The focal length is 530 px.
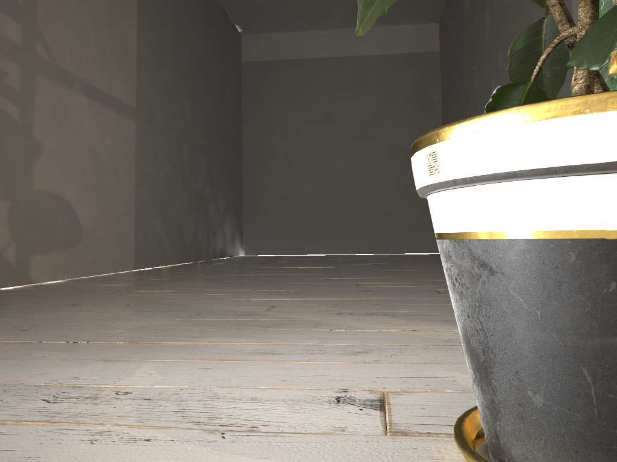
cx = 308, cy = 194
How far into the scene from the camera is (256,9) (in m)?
6.49

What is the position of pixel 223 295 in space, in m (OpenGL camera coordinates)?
(-0.32, -0.38, -2.02)

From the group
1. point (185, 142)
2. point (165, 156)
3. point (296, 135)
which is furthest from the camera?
point (296, 135)

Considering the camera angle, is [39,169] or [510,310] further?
[39,169]

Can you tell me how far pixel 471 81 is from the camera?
4.87 m

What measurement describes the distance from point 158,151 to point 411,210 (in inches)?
143

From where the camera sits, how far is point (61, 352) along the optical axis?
100 centimetres

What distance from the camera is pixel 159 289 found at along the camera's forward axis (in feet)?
7.56

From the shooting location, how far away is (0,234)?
2444 mm

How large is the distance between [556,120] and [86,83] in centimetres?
331

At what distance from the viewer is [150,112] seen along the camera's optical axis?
13.6ft

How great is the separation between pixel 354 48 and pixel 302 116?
1141 mm

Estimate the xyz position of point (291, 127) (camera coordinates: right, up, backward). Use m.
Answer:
(-0.23, 0.90, -7.10)

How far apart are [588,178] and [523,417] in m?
0.19

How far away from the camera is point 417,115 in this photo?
6914mm

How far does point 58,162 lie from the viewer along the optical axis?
291 centimetres

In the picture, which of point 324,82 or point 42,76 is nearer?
point 42,76

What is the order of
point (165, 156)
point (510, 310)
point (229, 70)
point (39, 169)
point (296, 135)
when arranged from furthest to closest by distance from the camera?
point (296, 135)
point (229, 70)
point (165, 156)
point (39, 169)
point (510, 310)

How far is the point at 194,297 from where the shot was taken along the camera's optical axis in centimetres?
195

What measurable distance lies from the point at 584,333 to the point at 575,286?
3cm

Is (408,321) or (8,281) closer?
(408,321)

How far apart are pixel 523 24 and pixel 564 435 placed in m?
3.29

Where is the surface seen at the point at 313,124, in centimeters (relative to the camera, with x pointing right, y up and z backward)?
(6, 93, -706)
